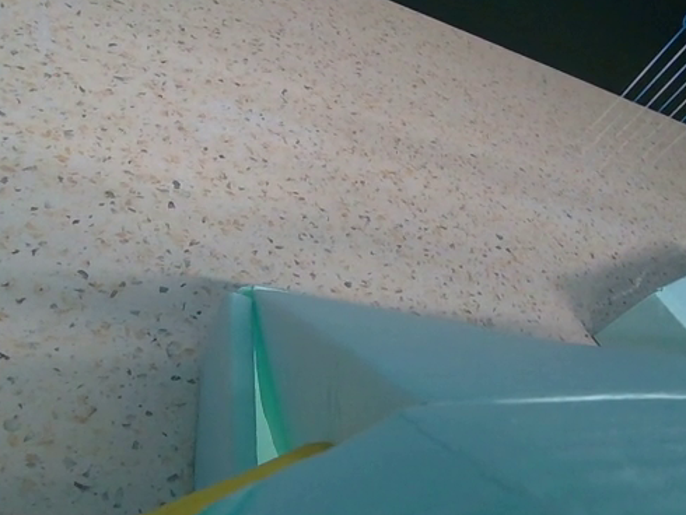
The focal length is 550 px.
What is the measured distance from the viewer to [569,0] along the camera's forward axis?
0.469 metres

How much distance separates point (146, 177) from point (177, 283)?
51mm

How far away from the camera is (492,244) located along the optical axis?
11.31 inches

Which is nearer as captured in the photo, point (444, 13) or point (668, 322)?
point (668, 322)

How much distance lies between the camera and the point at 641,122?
0.530 m

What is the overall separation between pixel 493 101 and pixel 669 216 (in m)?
0.161

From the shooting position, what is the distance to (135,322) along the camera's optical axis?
0.567ft

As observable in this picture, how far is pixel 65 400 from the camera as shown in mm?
149

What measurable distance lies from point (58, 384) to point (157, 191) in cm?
8.7

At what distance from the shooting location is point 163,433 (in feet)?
0.506

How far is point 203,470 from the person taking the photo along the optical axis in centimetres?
14.1

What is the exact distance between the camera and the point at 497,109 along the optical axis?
0.402m

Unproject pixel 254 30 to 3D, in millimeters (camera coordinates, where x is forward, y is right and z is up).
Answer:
(323, -52, 133)

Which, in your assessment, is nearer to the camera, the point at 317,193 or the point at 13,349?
the point at 13,349

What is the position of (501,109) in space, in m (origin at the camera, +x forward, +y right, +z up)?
(0.406, 0.117, 0.108)

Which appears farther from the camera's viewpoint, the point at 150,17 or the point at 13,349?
the point at 150,17

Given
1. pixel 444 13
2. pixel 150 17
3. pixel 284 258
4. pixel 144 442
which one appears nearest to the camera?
pixel 144 442

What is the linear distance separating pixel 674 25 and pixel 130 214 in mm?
523

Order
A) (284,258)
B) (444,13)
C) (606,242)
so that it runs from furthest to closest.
(444,13) > (606,242) > (284,258)

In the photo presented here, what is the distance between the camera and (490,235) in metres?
0.291

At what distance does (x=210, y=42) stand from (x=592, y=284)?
24.8 cm

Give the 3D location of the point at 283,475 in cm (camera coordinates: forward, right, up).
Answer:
(7.8, -0.9, -3.2)

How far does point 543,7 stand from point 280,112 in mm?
311
